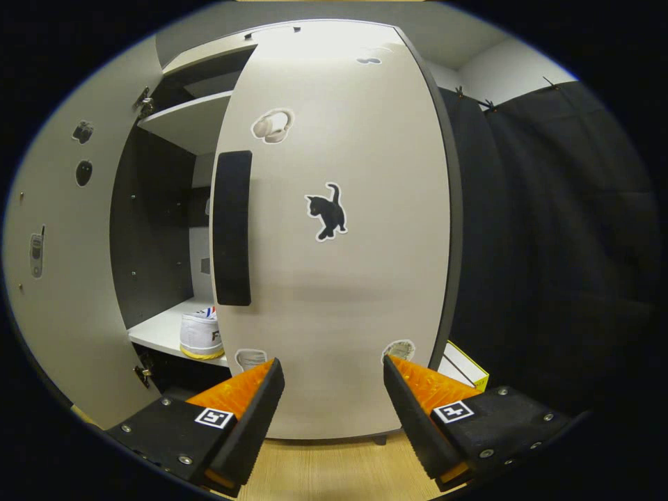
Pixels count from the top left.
If I'm looking through this camera, how far away is the black cat sticker seen at (326, 211)?
A: 35 cm B: 62 cm C: 110 cm D: 20 cm
D: 20 cm

How much farther into the scene does the white shelf seen at (167, 333) lie than the long black handle seen at (231, 229)?
A: 7 cm B: 13 cm
B: 13 cm

Of the two, the yellow sole seen at (203, 357) and the surface at (161, 302), which one is farther back?
A: the yellow sole seen at (203, 357) B: the surface at (161, 302)
B: the surface at (161, 302)

Depth to the surface at (193, 356), please.
A: 51 cm B: 34 cm C: 78 cm D: 22 cm
D: 22 cm

